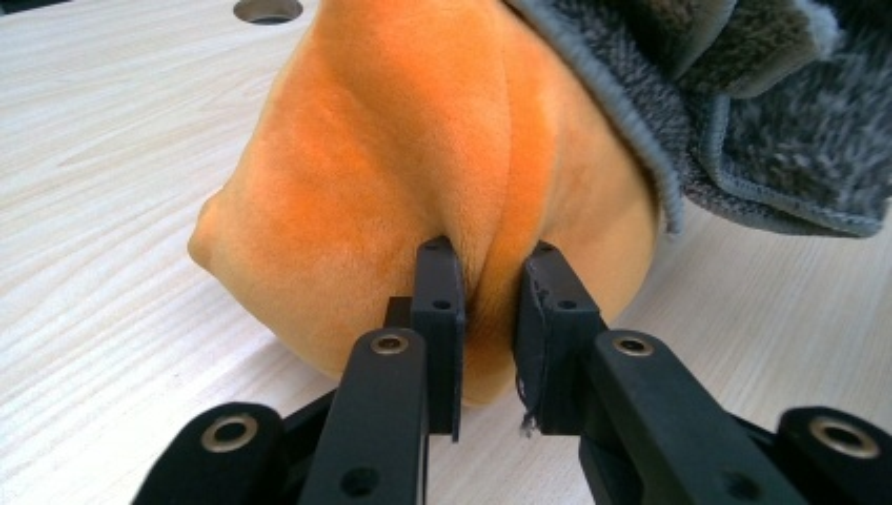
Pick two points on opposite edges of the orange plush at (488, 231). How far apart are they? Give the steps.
True size ≈ 11.7 cm
Endpoints: (268, 102), (620, 309)
Size in the image = √((620 - 268)² + (309 - 102)²) = 408 px
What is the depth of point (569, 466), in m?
0.16
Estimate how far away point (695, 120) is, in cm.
13.6
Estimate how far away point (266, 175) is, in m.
0.12
